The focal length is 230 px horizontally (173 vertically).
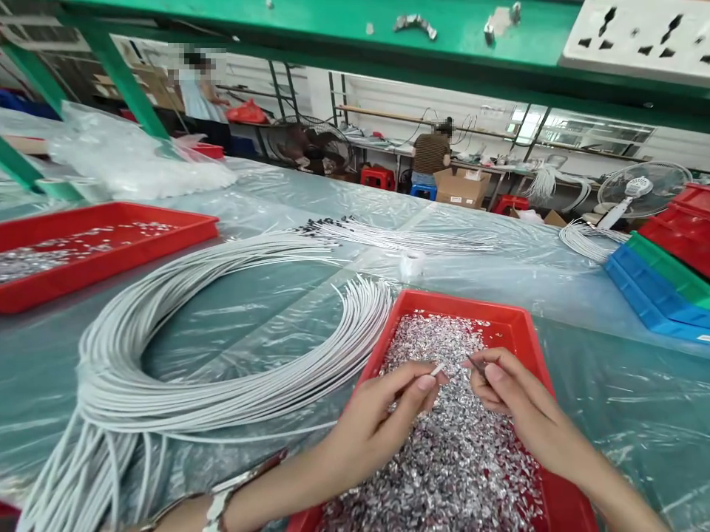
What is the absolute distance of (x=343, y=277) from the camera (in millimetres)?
571

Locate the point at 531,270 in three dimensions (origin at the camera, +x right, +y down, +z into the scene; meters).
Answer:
(0.492, 0.017, 0.545)

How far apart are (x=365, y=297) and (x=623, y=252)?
2.430 feet

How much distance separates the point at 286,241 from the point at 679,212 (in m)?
0.991

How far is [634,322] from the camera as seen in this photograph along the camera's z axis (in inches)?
13.66

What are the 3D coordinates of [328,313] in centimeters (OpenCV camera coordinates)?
(-4.5, 11.9, 47.8)

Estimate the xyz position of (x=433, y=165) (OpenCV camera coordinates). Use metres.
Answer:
(0.739, -1.313, 2.180)

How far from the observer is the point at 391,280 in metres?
0.549

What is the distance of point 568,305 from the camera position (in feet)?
1.348

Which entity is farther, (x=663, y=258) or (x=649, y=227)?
(x=649, y=227)

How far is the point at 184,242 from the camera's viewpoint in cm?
70.9

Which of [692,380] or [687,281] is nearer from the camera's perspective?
[692,380]

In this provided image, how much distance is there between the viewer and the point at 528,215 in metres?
1.342

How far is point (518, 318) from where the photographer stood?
373 millimetres

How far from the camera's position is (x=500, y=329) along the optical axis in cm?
38.1

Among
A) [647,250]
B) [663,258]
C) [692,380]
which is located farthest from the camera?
[647,250]

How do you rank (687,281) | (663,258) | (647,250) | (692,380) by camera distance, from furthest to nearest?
(647,250)
(663,258)
(687,281)
(692,380)

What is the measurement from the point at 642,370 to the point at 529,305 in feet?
0.793

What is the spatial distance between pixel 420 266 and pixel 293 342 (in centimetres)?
32.4

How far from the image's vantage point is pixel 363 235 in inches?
29.10

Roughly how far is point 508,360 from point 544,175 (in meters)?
2.590

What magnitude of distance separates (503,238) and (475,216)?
9.19 inches

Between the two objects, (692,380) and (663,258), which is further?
(663,258)
